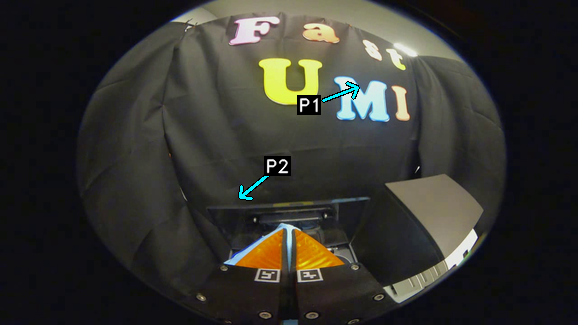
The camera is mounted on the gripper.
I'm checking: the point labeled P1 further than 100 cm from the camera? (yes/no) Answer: No
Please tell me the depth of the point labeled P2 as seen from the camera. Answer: About 74.1 cm
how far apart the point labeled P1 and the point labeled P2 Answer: About 97.9 cm
